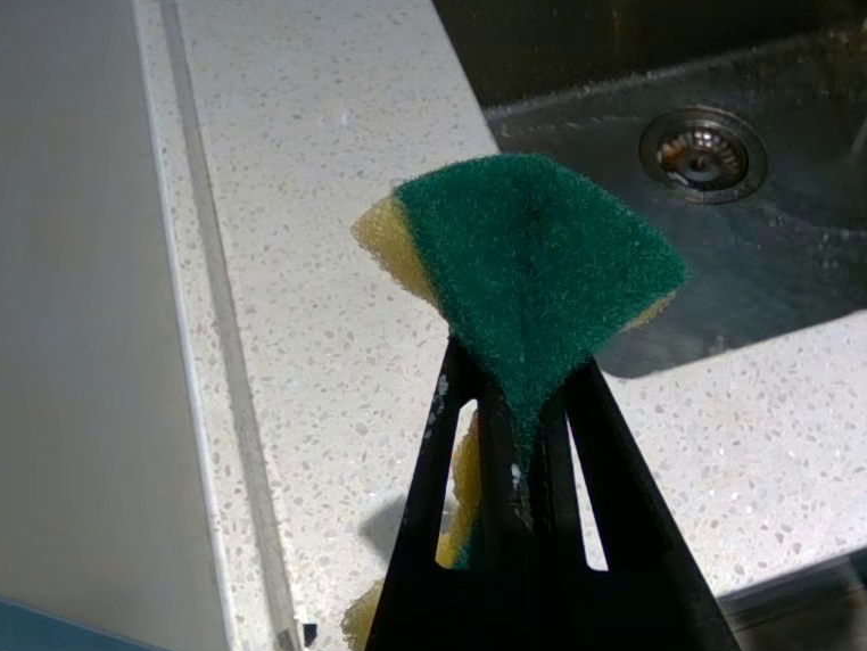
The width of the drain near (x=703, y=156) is 11.8 centimeters.
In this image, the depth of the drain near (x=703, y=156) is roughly 68.8 centimeters.
